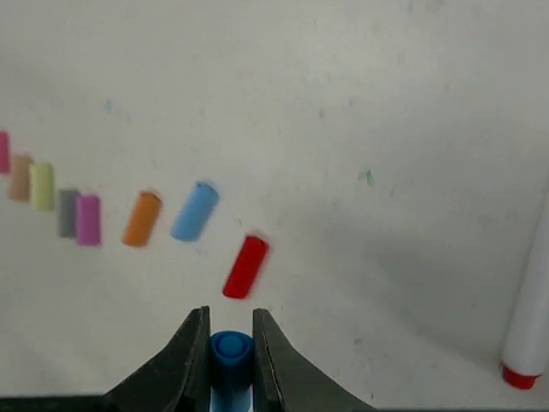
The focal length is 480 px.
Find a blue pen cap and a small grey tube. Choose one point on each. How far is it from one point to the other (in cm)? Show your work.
Blue pen cap: pixel (230, 347), depth: about 12.5 cm
Small grey tube: pixel (66, 195), depth: about 29.5 cm
Offset across the image: about 11.8 cm
Depth offset = 29.5 - 12.5 = 17.0 cm
Total distance = sqrt(offset across the image^2 + depth offset^2) = sqrt(11.8^2 + 17.0^2) = 20.7 cm
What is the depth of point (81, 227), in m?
0.288
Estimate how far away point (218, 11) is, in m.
0.224
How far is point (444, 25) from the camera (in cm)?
16.9
